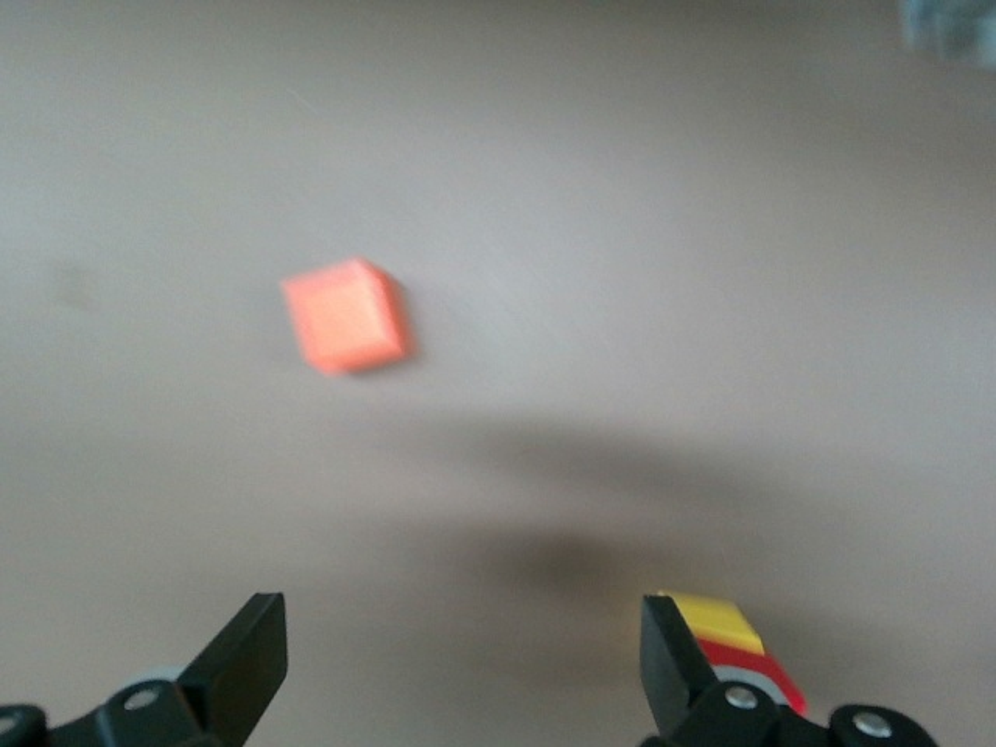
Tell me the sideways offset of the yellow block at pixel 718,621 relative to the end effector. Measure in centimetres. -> right: 13.6 centimetres
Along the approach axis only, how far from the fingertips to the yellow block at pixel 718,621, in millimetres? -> 178 millimetres
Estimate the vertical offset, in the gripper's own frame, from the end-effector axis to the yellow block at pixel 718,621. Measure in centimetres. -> down: 9.5 centimetres
